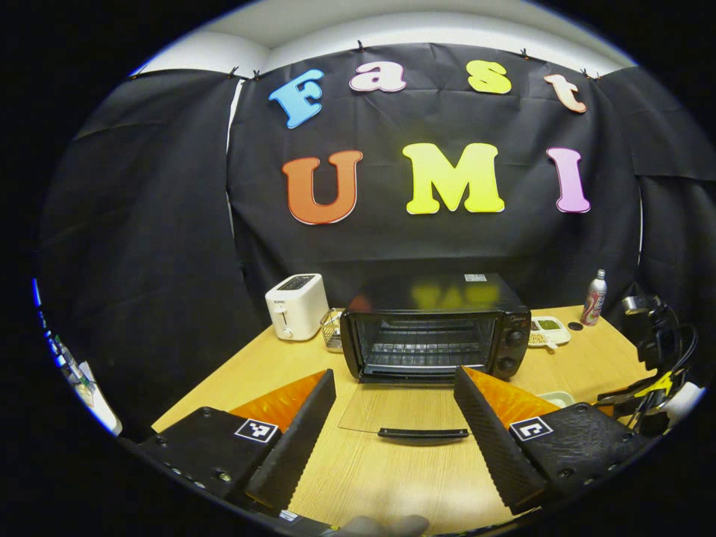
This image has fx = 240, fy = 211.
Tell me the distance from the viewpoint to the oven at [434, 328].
About 52.6 cm.
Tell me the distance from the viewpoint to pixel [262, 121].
About 74.8 cm.
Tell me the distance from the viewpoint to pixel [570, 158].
About 50.4 cm.
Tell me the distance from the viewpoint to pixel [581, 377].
About 26.6 cm.
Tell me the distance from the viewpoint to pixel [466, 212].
About 68.0 cm.
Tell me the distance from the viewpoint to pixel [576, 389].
About 24.5 cm.
